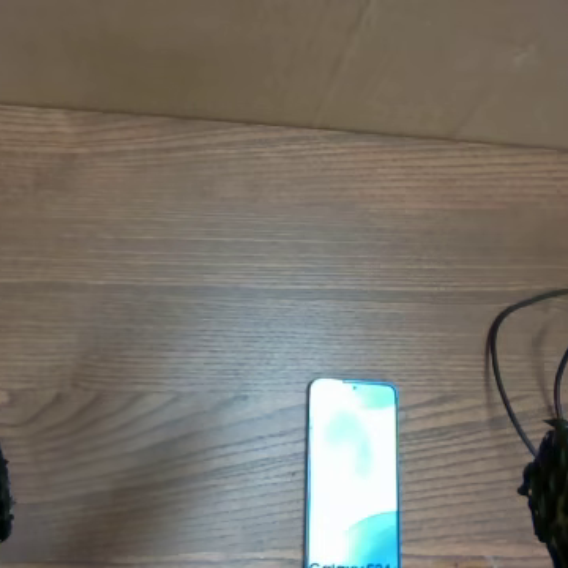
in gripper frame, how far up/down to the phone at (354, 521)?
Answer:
Move 27.3 cm down.
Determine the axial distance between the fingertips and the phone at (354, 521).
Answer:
20.9 cm.
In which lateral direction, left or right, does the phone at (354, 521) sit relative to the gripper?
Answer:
Right for the phone at (354, 521).
